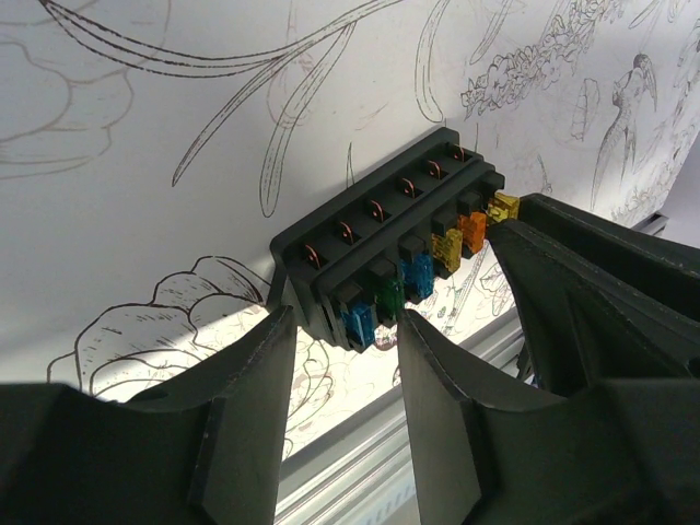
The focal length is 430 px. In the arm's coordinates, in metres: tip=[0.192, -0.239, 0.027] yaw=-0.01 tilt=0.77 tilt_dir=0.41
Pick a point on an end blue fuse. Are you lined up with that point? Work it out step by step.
End blue fuse: at (358, 322)
Going straight down, the gripper lands at: (332, 315)
Error right in the image ≈ 0.002 m
Error up in the image ≈ 0.003 m
Image right, in the arm's axes = (cos(yaw), sin(yaw)) = (cos(-0.01), sin(-0.01)) = (1.000, -0.010)
Image up, in the arm's axes = (-sin(yaw), cos(yaw)) = (0.010, 1.000)
Move = error right × image right + error up × image up = 0.002 × (1.000, -0.010) + 0.003 × (0.010, 1.000) = (0.002, 0.003) m
Goal = tip + move = (0.192, -0.239) + (0.002, 0.003) = (0.194, -0.236) m
Distance to move = √(0.002² + 0.003²) = 0.004 m
Lined up (within 0.02 m)? 0.004 < 0.02, so yes
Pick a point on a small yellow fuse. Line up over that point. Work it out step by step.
Small yellow fuse: at (445, 246)
Going straight down, the gripper lands at: (332, 315)
Error right in the image ≈ 0.051 m
Error up in the image ≈ 0.012 m
Image right, in the arm's axes = (cos(yaw), sin(yaw)) = (cos(-0.01), sin(-0.01)) = (1.000, -0.010)
Image up, in the arm's axes = (-sin(yaw), cos(yaw)) = (0.010, 1.000)
Move = error right × image right + error up × image up = 0.051 × (1.000, -0.010) + 0.012 × (0.010, 1.000) = (0.051, 0.011) m
Goal = tip + move = (0.192, -0.239) + (0.051, 0.011) = (0.243, -0.228) m
Distance to move = √(0.051² + 0.011²) = 0.052 m
Lined up before moving (within 0.02 m)? 0.052 ≥ 0.02, so no
